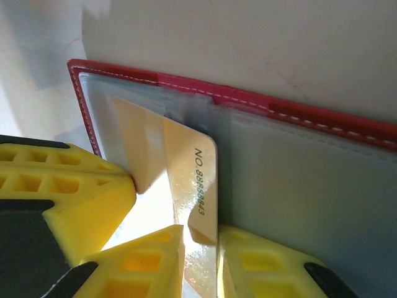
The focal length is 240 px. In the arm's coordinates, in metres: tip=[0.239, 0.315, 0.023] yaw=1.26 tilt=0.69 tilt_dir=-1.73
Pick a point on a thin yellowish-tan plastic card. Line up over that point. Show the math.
Thin yellowish-tan plastic card: pixel (179, 161)
Where the gripper would land: (200, 236)
Gap right in the picture ~ -0.010 m
Gap up in the picture ~ 0.031 m
Picture right, in the arm's axes = (cos(yaw), sin(yaw)) = (cos(1.26), sin(1.26)) = (0.306, 0.952)
Picture up, in the arm's axes = (-sin(yaw), cos(yaw)) = (-0.952, 0.306)
Move = gap right * picture right + gap up * picture up = -0.010 * (0.306, 0.952) + 0.031 * (-0.952, 0.306) = (-0.033, 0.000) m
Target = tip + move = (0.239, 0.315) + (-0.033, 0.000) = (0.206, 0.315) m
Length of the move = sqrt((-0.033)**2 + 0.000**2) = 0.033 m
Lined up to begin with (within 0.02 m)? 0.033 >= 0.02, so no
